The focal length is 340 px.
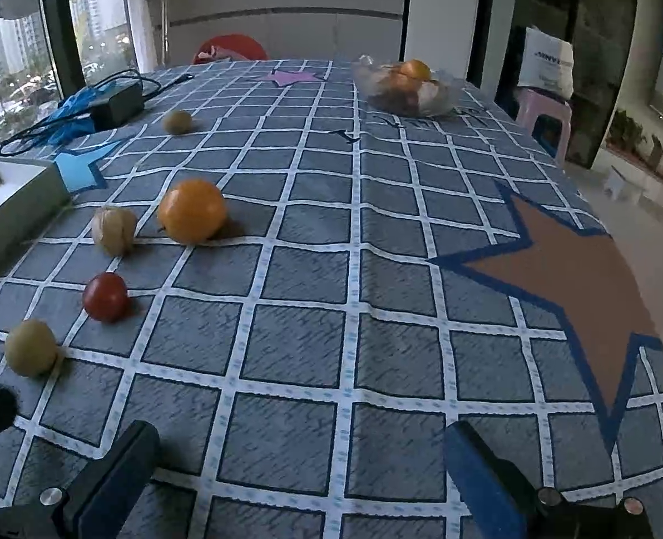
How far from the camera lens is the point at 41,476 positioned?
7.8 centimetres

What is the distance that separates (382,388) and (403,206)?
122 millimetres

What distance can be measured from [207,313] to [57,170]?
0.619 ft

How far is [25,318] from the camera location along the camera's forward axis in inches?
5.08

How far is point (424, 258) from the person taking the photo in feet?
0.570

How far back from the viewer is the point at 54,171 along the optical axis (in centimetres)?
18.9

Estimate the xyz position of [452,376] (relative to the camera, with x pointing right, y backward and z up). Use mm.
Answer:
(49, -126, -41)

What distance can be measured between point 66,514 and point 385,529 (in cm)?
9.2

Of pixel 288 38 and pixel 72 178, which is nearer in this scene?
pixel 72 178

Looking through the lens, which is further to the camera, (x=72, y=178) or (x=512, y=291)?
(x=72, y=178)

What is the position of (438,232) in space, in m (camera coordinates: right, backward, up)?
(0.062, -0.192, 0.023)

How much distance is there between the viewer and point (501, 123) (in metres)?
0.354

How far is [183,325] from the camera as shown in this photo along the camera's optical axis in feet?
0.438

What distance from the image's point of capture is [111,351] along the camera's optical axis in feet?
0.396

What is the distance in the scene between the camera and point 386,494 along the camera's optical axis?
9.3cm

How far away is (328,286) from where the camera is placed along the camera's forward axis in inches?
6.04

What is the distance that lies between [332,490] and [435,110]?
35.8cm

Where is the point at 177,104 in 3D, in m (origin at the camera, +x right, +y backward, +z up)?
(-0.179, -0.358, 0.210)

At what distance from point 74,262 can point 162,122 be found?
0.580 ft

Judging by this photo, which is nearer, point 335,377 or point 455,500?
point 455,500

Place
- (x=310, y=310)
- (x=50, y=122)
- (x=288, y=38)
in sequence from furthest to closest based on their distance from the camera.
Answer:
(x=288, y=38) → (x=50, y=122) → (x=310, y=310)

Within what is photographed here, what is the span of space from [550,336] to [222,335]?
153mm

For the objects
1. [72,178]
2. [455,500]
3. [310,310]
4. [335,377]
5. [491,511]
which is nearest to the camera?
[491,511]
